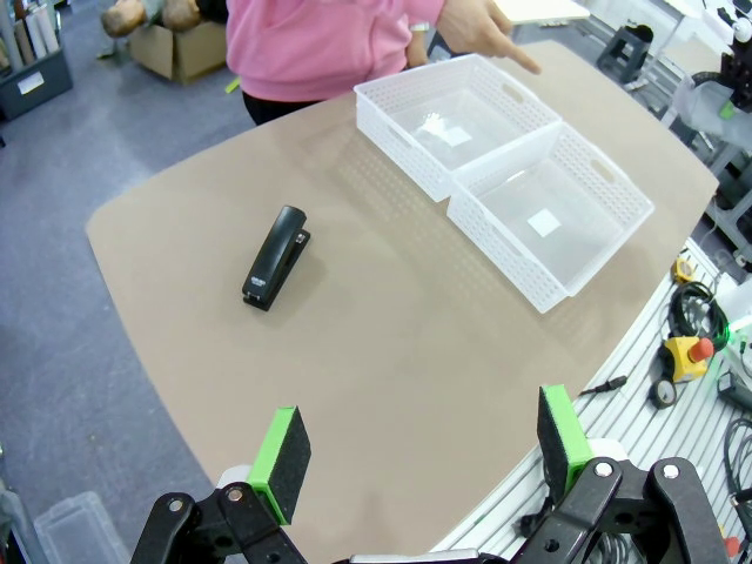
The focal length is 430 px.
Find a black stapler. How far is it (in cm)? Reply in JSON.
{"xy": [286, 241], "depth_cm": 46.7}
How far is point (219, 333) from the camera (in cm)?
45.8
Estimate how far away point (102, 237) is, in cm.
49.0
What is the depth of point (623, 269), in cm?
59.7
